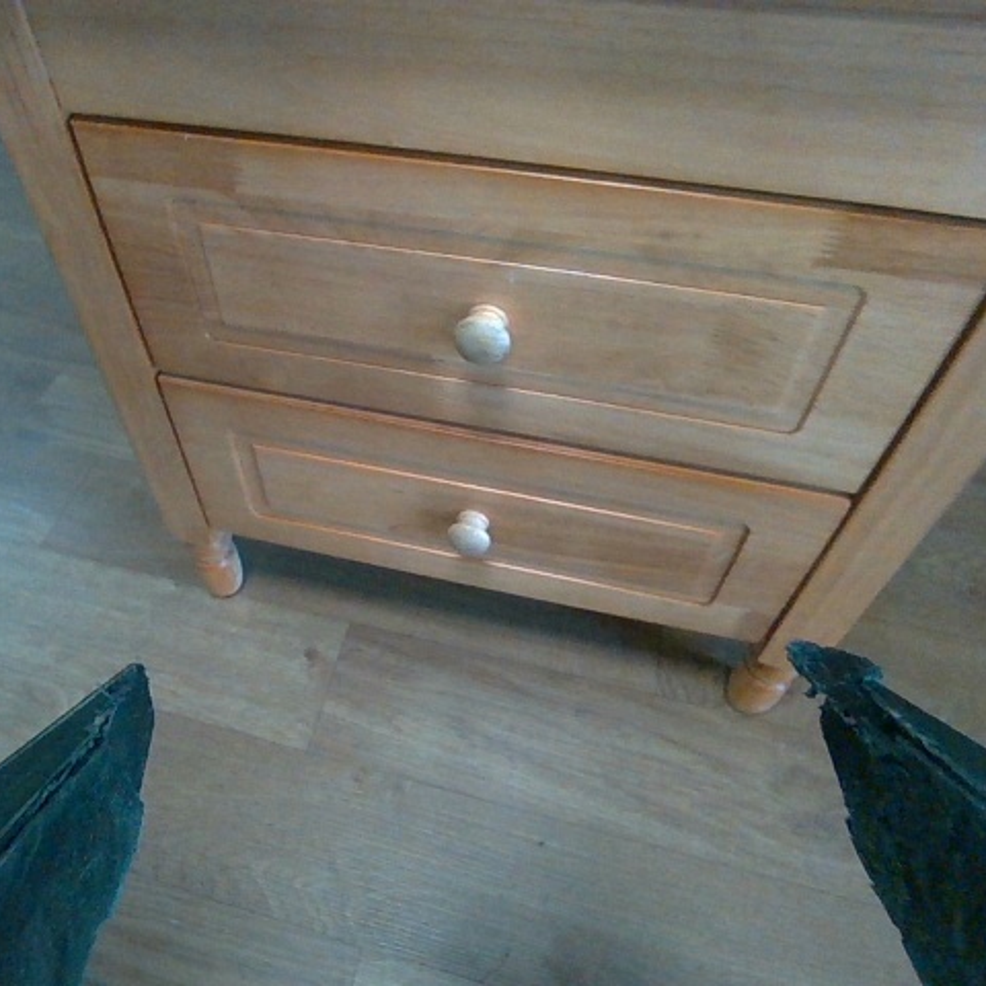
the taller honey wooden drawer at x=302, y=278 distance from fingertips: 31cm.
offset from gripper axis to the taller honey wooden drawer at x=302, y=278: 6cm left / 3cm down.
